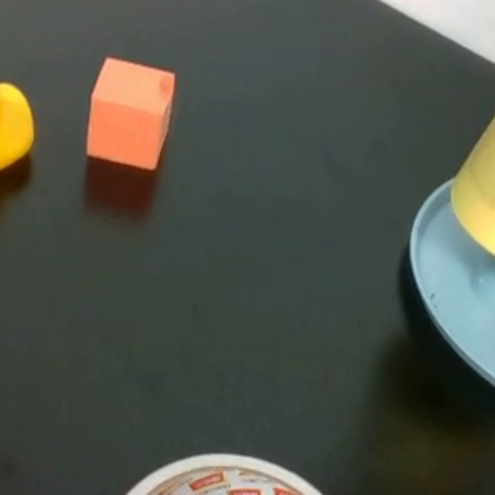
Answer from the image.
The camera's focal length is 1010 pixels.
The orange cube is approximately 3.6 cm in width.
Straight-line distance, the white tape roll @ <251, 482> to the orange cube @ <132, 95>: 19.5 cm.
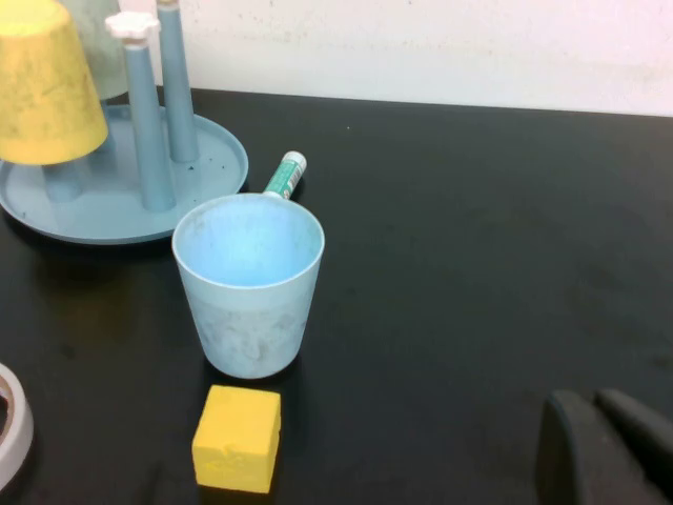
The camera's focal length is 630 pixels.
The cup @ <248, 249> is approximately 6.7 cm in width.
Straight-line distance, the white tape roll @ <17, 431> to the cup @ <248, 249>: 14.7 cm.
